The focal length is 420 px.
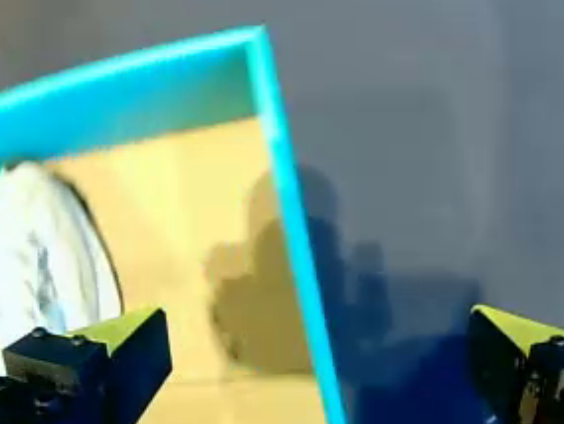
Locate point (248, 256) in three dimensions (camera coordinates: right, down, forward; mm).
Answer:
(-27, 36, 334)

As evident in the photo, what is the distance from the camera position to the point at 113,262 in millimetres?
339

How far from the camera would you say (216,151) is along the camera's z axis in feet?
1.115

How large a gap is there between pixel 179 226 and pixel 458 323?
246 mm

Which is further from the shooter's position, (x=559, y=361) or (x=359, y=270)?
(x=359, y=270)

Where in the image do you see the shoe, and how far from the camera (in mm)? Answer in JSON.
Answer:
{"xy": [16, 264], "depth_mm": 259}

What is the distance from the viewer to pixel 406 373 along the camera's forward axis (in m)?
0.325

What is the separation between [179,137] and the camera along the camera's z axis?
0.342m

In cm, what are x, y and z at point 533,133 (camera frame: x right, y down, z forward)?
(23.0, -6.6, 32.9)

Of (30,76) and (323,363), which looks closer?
(323,363)

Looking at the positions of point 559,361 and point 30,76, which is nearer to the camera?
point 559,361

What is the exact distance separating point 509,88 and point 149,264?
356mm

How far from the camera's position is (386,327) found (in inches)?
12.93

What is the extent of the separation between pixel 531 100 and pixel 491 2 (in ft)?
0.350

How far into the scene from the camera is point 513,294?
32.3cm

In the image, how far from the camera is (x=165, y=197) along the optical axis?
340 millimetres

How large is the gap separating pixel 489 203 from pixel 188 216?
0.833ft

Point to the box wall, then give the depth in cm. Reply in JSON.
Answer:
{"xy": [315, 323], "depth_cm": 19.4}

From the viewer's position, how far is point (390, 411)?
32.4cm
